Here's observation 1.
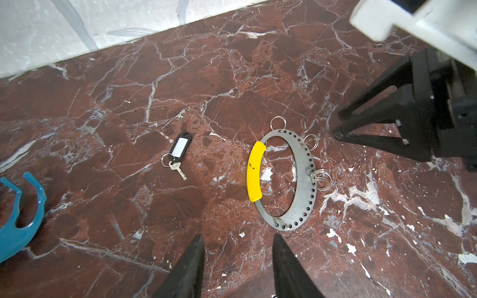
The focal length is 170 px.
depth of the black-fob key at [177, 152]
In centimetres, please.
24.1 centimetres
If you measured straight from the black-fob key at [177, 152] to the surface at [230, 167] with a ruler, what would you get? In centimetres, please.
7.8 centimetres
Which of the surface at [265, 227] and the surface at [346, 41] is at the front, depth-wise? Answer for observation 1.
the surface at [265, 227]
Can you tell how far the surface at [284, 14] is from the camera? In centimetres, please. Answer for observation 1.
39.9 centimetres
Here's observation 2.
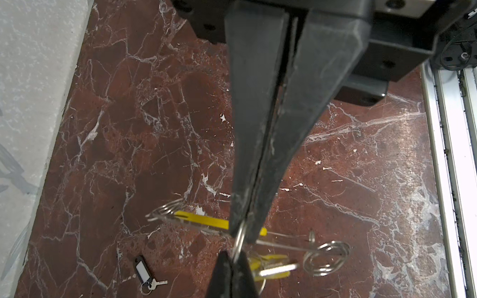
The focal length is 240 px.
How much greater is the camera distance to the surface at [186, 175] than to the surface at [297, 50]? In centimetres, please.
34.9 centimetres
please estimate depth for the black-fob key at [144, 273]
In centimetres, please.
40.7 centimetres
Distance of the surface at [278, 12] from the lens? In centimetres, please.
7.7 centimetres
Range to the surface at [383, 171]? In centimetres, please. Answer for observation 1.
23.4 centimetres
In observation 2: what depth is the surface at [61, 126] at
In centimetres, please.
53.4 centimetres
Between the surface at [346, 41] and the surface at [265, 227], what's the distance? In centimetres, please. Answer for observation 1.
39.2 centimetres
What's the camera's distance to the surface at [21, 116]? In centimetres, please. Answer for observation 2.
49.5 centimetres
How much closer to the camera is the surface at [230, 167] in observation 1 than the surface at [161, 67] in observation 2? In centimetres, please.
25.5 centimetres
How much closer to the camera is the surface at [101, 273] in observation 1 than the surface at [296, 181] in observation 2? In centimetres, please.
19.2 centimetres
